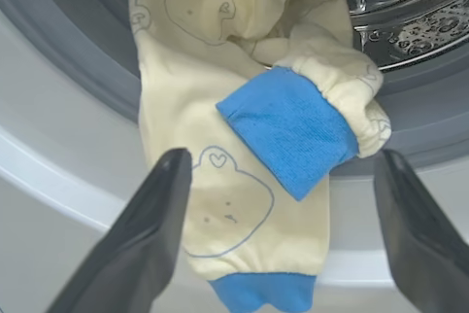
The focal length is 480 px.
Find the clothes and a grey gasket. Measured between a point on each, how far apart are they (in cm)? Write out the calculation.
Clothes: at (234, 76), depth: about 24.1 cm
Grey gasket: at (49, 37), depth: about 22.3 cm
Gap across the image: about 8.7 cm
Depth gap = 24.1 - 22.3 = 1.8 cm
Straight-line distance = sqrt(gap across the image^2 + depth gap^2) = sqrt(8.7^2 + 1.8^2) = 8.9 cm
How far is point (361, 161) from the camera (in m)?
0.25
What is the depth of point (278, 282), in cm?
27.2
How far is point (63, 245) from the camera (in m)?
0.29
